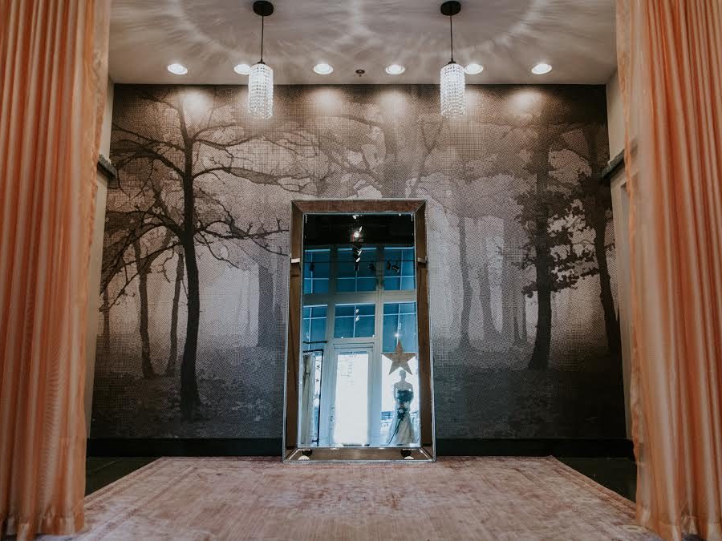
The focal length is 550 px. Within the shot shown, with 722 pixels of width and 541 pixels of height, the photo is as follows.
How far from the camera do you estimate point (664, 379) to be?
1.96 metres

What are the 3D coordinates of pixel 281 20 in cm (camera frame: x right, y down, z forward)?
(-49, -156, 341)

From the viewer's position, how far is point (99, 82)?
2237 millimetres

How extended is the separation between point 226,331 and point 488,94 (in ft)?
8.68

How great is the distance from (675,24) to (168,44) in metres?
2.98

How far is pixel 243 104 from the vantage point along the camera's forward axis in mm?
4155

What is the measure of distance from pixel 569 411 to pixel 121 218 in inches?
138

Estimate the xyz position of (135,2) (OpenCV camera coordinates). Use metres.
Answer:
(-1.32, -1.58, 3.22)

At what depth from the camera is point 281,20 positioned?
3.41 m

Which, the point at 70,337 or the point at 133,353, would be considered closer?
the point at 70,337

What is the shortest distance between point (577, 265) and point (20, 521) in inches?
140

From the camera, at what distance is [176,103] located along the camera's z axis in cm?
415

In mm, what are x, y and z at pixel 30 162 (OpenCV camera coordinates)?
(-1248, -409, 2074)

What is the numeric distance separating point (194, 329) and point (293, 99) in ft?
6.13

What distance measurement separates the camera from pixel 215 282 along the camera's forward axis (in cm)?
397

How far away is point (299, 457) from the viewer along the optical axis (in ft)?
11.9

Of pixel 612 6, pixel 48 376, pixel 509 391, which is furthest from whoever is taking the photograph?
pixel 509 391

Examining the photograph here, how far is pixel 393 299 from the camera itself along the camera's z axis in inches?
153

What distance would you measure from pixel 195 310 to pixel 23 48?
2.14 metres

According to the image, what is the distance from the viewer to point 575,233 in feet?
13.1

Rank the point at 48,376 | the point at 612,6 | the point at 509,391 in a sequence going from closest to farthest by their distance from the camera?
the point at 48,376, the point at 612,6, the point at 509,391

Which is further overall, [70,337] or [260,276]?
[260,276]

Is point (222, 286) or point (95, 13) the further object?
point (222, 286)
